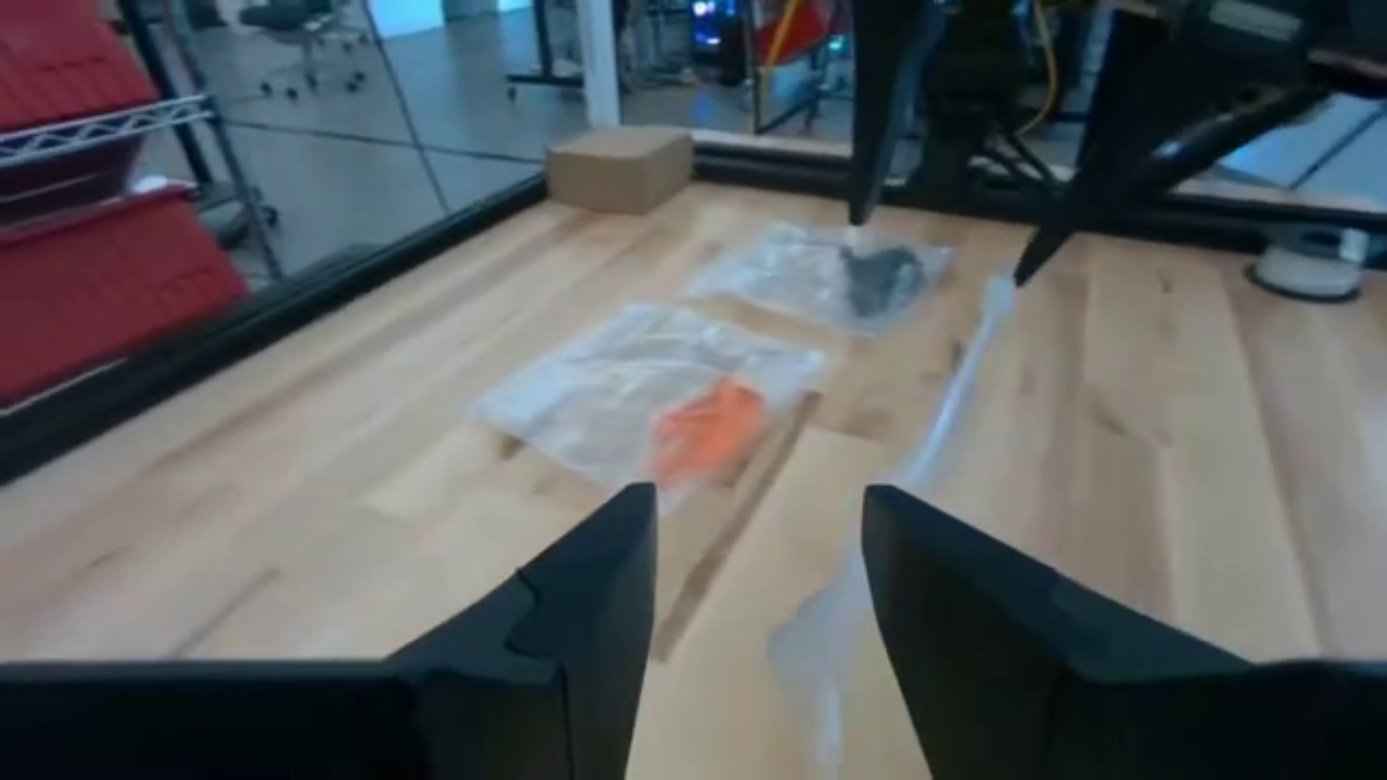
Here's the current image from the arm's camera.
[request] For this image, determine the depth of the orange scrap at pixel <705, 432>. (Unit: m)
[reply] 0.374 metres
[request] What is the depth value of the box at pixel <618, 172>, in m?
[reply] 0.638 metres
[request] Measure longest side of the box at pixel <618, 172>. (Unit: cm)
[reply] 14.2 centimetres
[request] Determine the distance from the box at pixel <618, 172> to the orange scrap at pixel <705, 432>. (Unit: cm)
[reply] 35.4 centimetres
